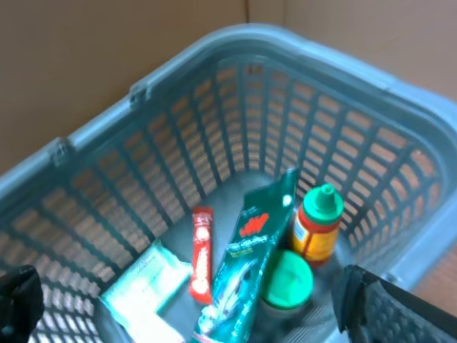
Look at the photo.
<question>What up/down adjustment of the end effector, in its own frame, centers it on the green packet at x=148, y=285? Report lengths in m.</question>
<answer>down 0.274 meters</answer>
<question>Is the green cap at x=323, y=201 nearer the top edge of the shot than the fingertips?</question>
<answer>yes</answer>
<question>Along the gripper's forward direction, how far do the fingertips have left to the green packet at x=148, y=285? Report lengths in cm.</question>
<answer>26.1 centimeters</answer>
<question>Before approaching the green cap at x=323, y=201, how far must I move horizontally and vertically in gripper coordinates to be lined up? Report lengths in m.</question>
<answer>right 0.139 meters; down 0.099 meters</answer>
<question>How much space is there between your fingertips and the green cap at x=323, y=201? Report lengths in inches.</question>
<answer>10.6 inches</answer>
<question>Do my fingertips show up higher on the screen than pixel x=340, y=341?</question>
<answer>yes</answer>
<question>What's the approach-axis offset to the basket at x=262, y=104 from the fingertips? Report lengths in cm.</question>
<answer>34.3 centimeters</answer>
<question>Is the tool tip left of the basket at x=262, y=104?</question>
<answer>yes</answer>
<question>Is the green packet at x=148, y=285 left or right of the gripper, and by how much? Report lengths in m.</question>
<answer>left 0.064 meters</answer>
